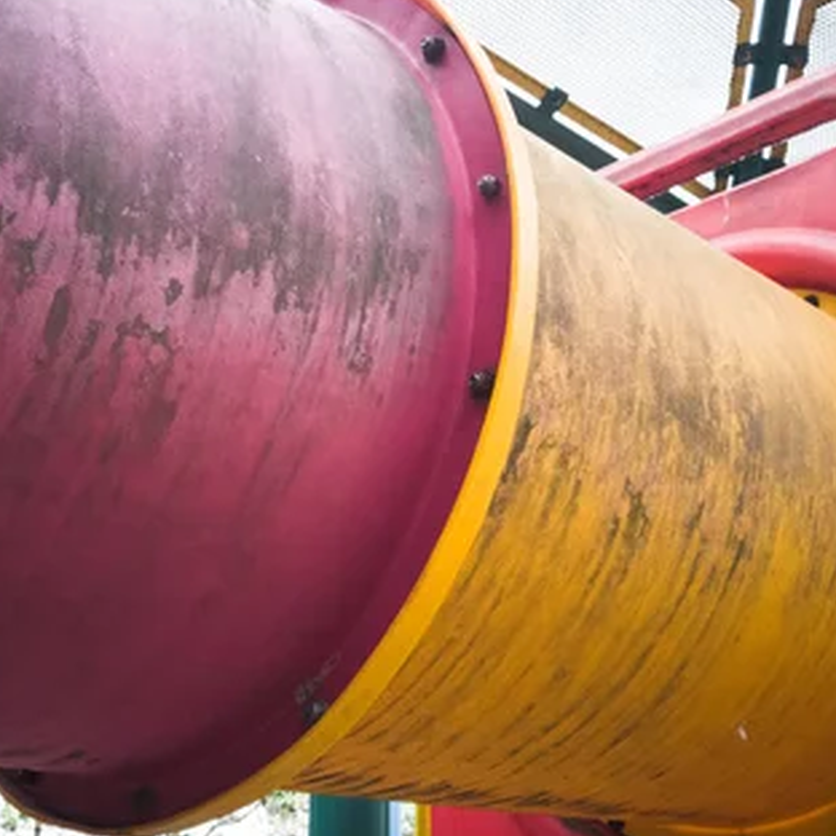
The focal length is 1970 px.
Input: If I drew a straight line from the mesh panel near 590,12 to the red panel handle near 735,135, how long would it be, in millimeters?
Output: 770 millimeters.
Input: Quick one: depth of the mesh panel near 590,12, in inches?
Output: 153.7 inches.
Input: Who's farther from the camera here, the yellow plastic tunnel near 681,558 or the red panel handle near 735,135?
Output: The red panel handle.
